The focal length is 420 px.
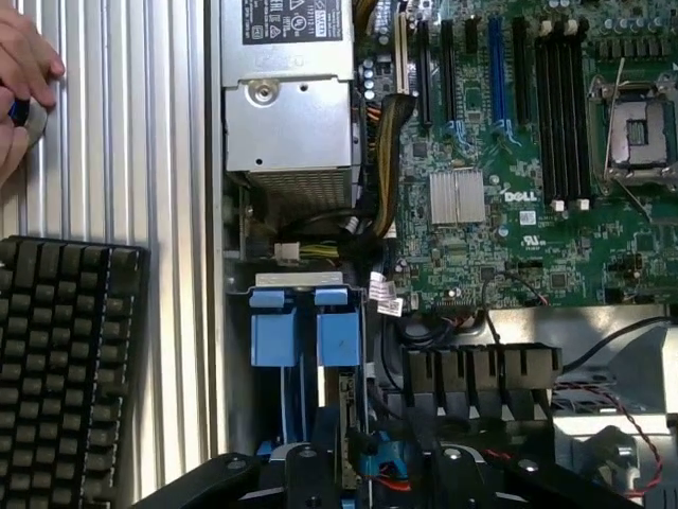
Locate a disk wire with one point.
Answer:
(384, 463)

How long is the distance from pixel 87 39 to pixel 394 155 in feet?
1.06

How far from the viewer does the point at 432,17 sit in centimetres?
35.0

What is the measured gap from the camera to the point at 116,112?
37.9 centimetres

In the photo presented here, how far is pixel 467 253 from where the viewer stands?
341 mm

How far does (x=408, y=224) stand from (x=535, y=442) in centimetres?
17.9

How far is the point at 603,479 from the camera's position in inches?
8.60

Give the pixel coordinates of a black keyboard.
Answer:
(64,360)

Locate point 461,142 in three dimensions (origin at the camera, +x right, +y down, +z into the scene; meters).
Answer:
(0.102, -0.097, 0.345)

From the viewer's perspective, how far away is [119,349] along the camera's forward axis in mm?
334

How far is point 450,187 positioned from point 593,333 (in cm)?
17.3

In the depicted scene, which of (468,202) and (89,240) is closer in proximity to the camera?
(468,202)

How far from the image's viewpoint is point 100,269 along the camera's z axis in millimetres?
342

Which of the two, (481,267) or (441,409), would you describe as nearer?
(441,409)

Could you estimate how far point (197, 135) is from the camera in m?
0.38

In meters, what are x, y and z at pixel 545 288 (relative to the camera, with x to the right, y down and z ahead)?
(0.169, 0.024, 0.339)

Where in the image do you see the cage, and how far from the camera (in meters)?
(243, 350), 0.219 meters

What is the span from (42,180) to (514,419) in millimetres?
435

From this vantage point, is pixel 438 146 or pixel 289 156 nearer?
pixel 289 156

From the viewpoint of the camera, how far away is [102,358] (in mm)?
334
